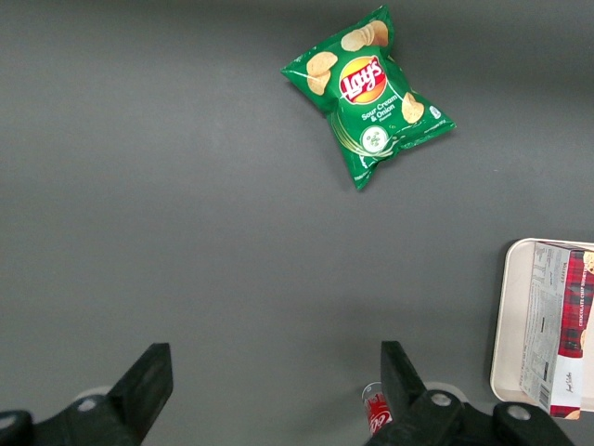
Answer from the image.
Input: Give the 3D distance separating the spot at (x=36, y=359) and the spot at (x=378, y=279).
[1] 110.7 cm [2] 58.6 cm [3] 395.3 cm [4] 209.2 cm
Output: [2] 58.6 cm
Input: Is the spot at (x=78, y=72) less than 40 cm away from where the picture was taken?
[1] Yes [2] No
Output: [2] No
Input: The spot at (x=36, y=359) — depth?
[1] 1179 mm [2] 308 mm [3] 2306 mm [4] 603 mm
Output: [4] 603 mm
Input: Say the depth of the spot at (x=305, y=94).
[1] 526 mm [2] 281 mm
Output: [1] 526 mm
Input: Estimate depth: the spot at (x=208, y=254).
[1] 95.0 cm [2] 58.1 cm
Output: [2] 58.1 cm
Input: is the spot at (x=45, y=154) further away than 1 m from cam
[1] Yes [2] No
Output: [2] No
